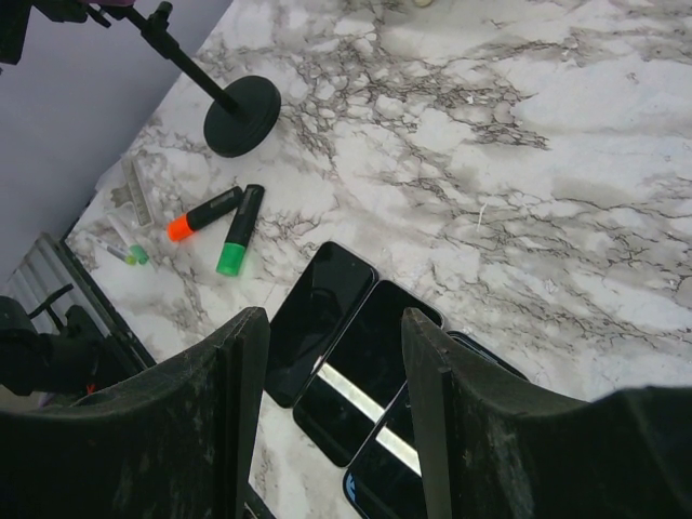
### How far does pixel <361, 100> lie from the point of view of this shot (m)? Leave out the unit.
0.457

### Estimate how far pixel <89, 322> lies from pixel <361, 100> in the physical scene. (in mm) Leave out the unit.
434

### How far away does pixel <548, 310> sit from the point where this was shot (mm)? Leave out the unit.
305

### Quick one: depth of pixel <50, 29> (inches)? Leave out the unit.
22.0

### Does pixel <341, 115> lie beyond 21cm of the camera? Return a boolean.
True

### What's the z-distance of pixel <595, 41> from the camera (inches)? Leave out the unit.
14.1

